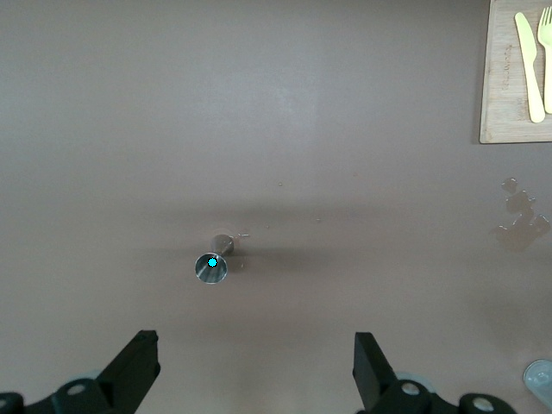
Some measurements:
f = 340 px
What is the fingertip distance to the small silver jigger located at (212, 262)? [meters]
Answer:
0.38 meters.
